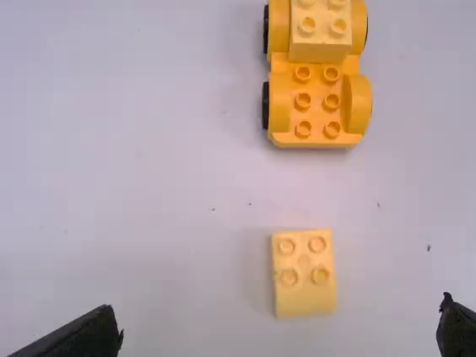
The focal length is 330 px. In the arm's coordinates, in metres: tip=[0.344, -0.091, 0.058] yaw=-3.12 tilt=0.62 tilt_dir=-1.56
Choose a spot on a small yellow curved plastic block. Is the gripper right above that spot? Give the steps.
Small yellow curved plastic block: pixel (304, 272)
Spot straight below the gripper: (278, 293)
Offset right in the picture ≈ 0.014 m
Offset up in the picture ≈ 0.011 m
Picture right, in the arm's axes = (cos(yaw), sin(yaw)) = (cos(-3.12), sin(-3.12)) = (-1.000, -0.022)
Picture up, in the arm's axes = (-sin(yaw), cos(yaw)) = (0.022, -1.000)
Move = offset right × picture right + offset up × picture up = 0.014 × (-1.000, -0.022) + 0.011 × (0.022, -1.000) = (-0.014, -0.011) m
Target = tip + move = (0.344, -0.091) + (-0.014, -0.011) = (0.330, -0.102) m
Length of the move = √((-0.014)² + (-0.011)²) = 0.018 m
Lined up (within 0.02 m)? 0.018 < 0.02, so yes
